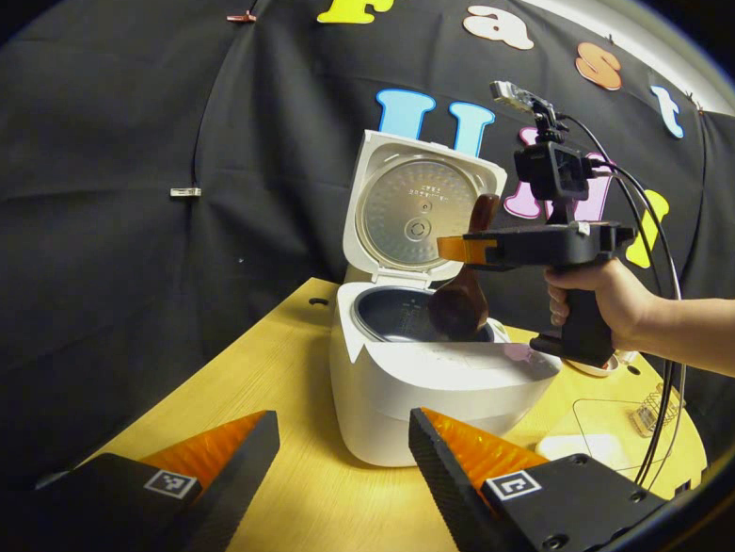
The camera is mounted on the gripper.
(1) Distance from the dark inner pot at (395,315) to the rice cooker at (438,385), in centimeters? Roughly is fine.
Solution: 27 centimeters
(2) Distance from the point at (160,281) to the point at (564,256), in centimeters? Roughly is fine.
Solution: 93 centimeters
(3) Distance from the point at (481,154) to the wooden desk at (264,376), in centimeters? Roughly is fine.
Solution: 81 centimeters
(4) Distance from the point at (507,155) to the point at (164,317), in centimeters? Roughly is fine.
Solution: 117 centimeters
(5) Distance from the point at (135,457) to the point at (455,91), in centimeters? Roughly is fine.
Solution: 110 centimeters
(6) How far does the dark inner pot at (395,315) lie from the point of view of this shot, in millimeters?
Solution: 508 millimeters
